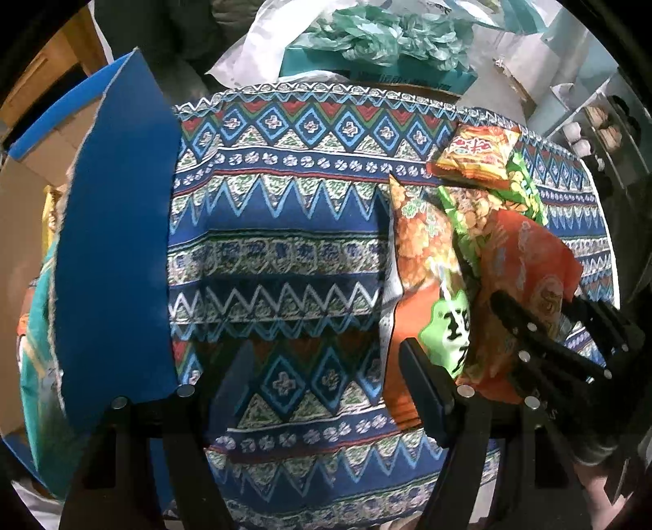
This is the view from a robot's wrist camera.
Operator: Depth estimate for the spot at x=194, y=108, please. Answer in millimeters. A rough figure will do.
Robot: 188 mm.
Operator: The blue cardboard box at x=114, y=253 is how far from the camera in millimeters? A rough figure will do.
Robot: 98 mm.
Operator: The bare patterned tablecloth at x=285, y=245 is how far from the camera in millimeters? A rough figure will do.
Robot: 169 mm.
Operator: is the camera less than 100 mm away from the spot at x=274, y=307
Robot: Nope.
